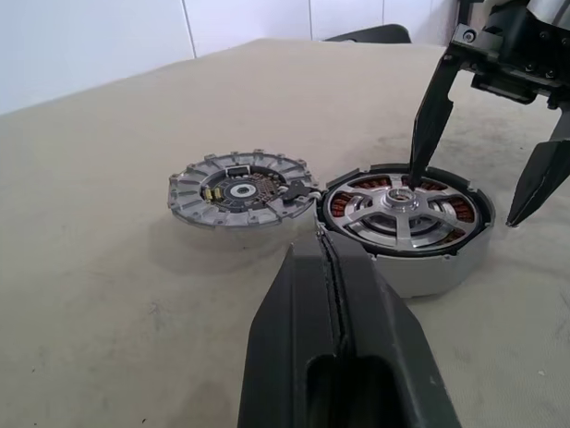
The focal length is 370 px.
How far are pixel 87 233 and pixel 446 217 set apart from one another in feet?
0.777

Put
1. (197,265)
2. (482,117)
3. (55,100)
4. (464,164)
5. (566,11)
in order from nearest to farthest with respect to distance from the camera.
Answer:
1. (566,11)
2. (197,265)
3. (464,164)
4. (482,117)
5. (55,100)

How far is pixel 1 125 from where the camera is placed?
0.502 metres

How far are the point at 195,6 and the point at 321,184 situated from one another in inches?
24.50

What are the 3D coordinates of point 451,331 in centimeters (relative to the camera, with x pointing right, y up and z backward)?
(7.7, -5.4, -16.3)

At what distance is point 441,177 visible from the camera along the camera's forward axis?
0.219m

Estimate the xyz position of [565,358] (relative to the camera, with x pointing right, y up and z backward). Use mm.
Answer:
(118, -61, -147)

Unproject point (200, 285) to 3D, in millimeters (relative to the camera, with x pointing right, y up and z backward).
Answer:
(-48, -40, -204)

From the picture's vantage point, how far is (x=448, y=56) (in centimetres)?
19.5

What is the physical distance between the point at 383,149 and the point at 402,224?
0.504 feet

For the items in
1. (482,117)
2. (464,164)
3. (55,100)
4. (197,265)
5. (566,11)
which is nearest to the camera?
(566,11)

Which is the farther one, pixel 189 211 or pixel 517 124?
pixel 517 124

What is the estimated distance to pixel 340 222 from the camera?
0.193 m

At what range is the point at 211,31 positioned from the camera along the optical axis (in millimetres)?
755

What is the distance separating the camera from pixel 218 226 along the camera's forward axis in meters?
0.194

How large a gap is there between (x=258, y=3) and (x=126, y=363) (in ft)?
2.801

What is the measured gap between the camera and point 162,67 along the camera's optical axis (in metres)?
0.702

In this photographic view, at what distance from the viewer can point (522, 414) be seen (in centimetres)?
13.0

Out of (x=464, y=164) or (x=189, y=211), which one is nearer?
(x=189, y=211)

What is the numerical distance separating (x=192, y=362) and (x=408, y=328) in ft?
0.418

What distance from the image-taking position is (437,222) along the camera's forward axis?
7.39 inches

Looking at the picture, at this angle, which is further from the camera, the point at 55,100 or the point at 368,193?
the point at 55,100

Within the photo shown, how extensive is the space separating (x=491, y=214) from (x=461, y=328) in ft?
0.206
